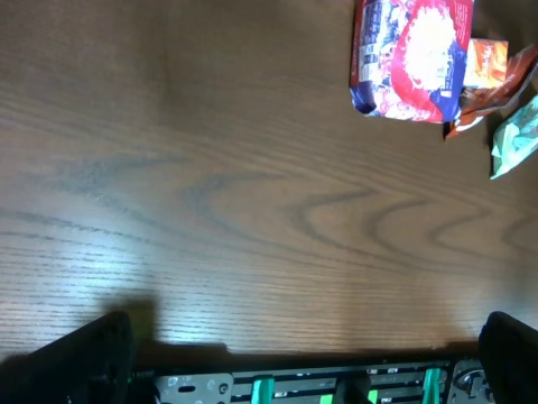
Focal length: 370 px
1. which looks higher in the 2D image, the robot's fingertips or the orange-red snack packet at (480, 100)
the orange-red snack packet at (480, 100)
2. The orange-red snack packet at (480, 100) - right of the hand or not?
yes
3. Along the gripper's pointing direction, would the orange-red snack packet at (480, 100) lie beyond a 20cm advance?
yes
